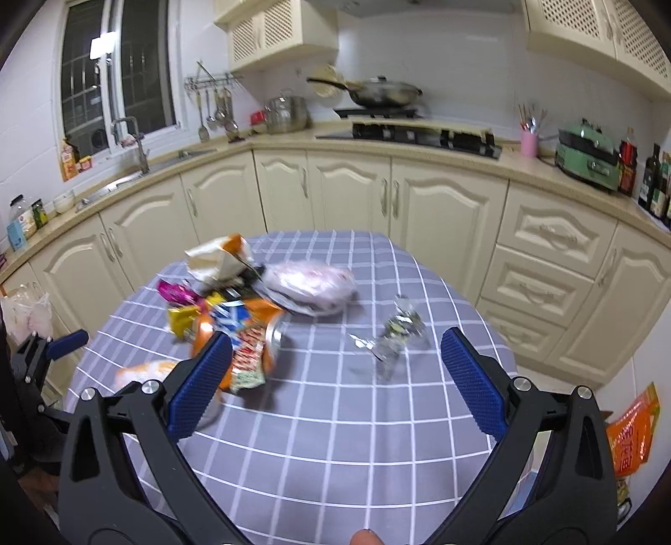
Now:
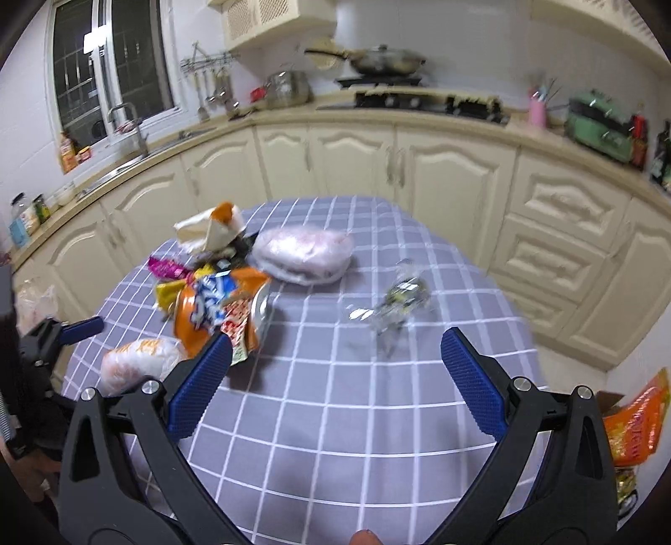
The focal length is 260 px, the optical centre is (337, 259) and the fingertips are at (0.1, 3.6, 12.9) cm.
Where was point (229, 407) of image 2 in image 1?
[245, 424]
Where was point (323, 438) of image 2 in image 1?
[332, 450]
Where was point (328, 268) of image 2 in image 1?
[334, 302]
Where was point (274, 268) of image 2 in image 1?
[282, 299]
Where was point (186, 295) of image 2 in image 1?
[201, 321]
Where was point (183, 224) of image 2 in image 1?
[195, 253]
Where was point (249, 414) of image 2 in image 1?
[264, 430]
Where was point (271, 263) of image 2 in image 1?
[280, 294]
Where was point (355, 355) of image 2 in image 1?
[358, 378]
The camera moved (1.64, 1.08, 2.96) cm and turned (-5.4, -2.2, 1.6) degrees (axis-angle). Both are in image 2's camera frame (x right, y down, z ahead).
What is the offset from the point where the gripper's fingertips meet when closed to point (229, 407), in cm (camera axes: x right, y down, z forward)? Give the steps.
In image 1: (245, 424)
Lens distortion: significant, but it mostly cancels in the depth
Corrected for the turn = (245, 424) rotated by (5.4, 2.2, -1.6) degrees = (265, 392)
Parallax in x = 265 − 229 = 36 px
Pixels from centre = 265 − 337 = -72 px
Depth = (focal length × move right − pixels from centre × move ahead) ÷ parallax = (260 × 1.64 − (-72) × 2.96) ÷ 36 = (426.4 − (-213.12)) ÷ 36 = 639.52 ÷ 36 = 17.8 cm
Right of the camera ≈ -9.1 cm
Down from the camera ≈ 12.4 cm
From the fingertips = (right, down, depth) − fingertips = (-9.1, 12.4, 17.8) − (0.1, 3.6, 12.9) = (-9.2, 8.8, 4.9) cm
Would closing now pinch that exact spot? no
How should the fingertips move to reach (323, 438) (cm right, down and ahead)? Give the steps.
In image 1: (332, 450)
Lens distortion: too large to triangulate
Depth ≈ 15.1 cm
Right of the camera ≈ -0.9 cm
Down from the camera ≈ 12.7 cm
From the fingertips = (right, down, depth) − fingertips = (-0.9, 12.7, 15.1) − (0.1, 3.6, 12.9) = (-1.0, 9.1, 2.2) cm
Would closing now pinch that exact spot? no
